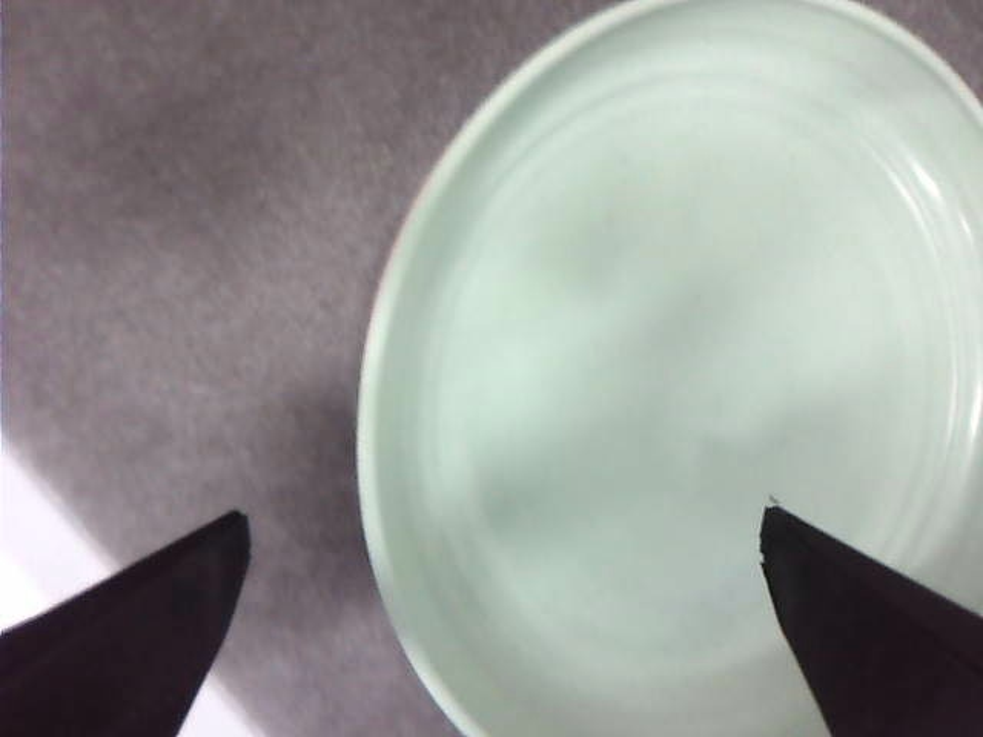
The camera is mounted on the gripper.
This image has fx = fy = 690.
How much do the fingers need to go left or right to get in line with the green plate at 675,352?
4.9 cm right
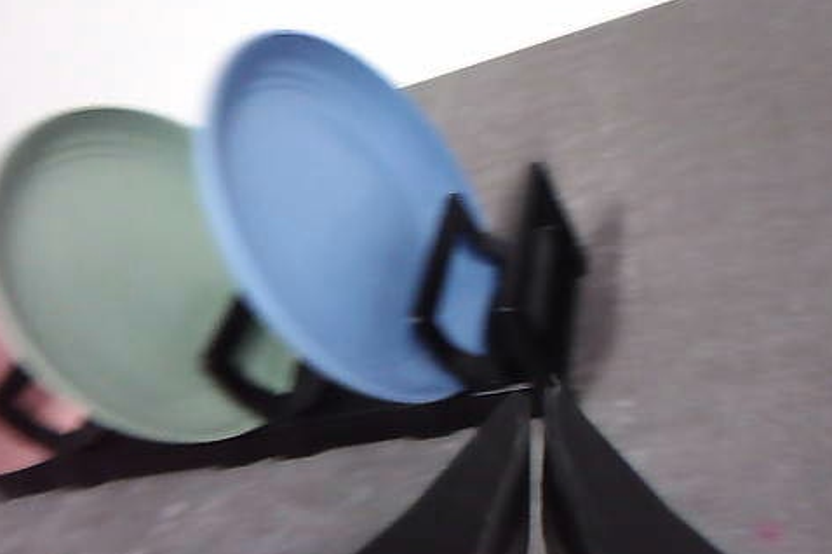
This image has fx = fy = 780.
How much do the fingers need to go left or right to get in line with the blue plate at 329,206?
10.5 cm left
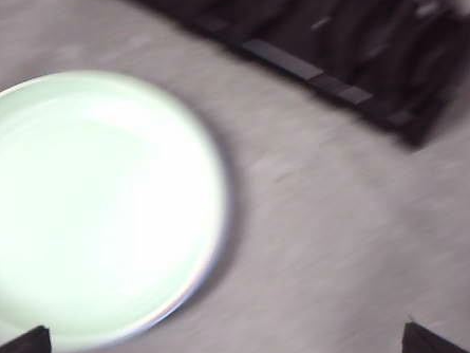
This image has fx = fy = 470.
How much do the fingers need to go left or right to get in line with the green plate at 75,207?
11.4 cm left
